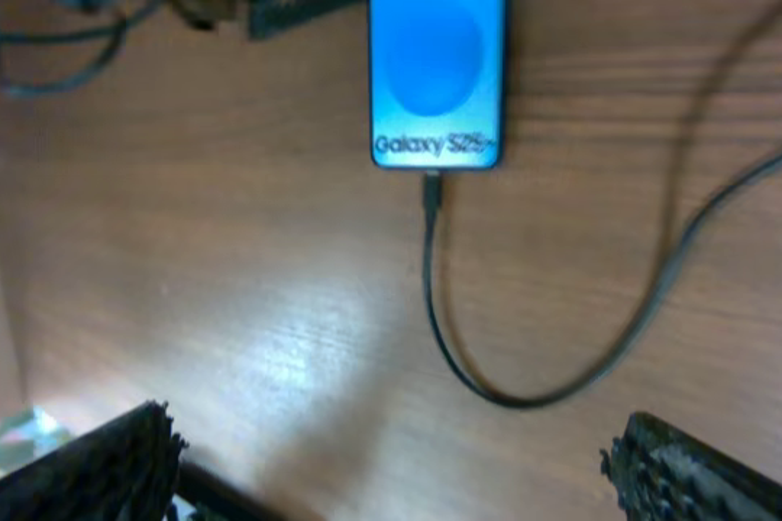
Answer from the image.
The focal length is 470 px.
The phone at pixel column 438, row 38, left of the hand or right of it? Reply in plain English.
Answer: Going by the photo, right.
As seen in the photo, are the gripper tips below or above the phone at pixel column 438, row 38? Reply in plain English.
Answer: In the photo, the gripper tips are below the phone at pixel column 438, row 38.
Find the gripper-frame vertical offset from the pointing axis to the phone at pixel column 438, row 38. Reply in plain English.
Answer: 74 mm up relative to the gripper axis.
